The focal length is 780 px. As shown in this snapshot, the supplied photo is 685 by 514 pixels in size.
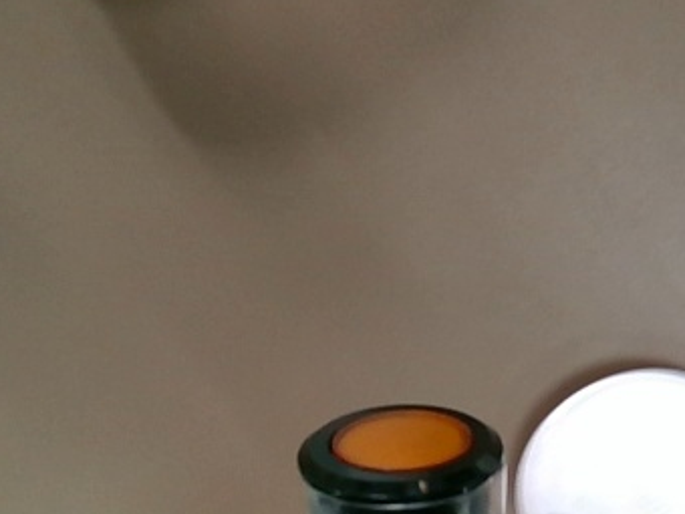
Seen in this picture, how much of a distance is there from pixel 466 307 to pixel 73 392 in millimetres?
304

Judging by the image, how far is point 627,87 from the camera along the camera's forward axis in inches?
20.44

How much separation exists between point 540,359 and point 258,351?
0.683 ft

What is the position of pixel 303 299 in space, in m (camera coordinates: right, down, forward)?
(-0.027, 0.032, 0.578)

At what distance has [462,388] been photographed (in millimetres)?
567

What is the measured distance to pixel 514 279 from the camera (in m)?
0.550

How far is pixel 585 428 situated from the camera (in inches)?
21.66

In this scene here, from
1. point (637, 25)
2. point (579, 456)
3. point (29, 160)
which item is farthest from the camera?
point (29, 160)

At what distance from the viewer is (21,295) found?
0.613m

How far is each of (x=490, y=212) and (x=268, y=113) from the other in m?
0.167

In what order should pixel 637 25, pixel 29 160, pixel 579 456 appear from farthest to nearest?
pixel 29 160
pixel 579 456
pixel 637 25

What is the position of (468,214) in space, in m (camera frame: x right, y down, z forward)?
(0.089, -0.029, 0.549)

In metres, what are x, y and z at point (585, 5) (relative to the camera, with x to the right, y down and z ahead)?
(0.162, -0.167, 0.518)

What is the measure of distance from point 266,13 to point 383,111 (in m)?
0.101

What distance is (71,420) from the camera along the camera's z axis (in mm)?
621

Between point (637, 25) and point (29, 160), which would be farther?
point (29, 160)

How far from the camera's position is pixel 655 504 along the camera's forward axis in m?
0.548

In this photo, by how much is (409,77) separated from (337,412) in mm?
247

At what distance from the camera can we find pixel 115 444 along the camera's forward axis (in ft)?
2.028

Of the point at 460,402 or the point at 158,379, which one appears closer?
the point at 460,402

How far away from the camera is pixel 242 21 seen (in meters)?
0.559

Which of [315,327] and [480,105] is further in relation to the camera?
[315,327]

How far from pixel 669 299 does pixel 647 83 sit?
151mm
